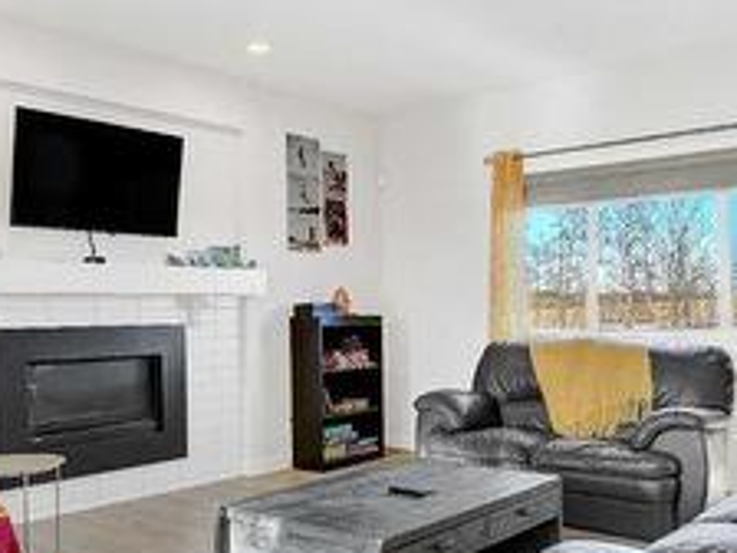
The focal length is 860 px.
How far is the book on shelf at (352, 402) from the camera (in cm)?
605.1
